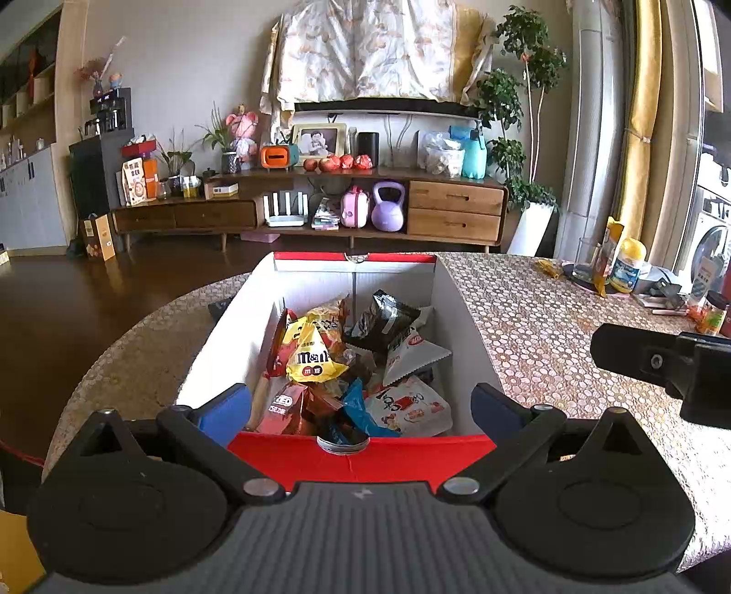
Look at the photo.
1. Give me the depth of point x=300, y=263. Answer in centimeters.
41.0 cm
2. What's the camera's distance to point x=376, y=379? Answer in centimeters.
34.3 cm
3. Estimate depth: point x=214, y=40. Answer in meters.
1.530 m
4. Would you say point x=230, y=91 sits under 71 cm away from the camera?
no
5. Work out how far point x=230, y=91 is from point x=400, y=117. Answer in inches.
41.7 in
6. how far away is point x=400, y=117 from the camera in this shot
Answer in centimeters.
175.2 cm
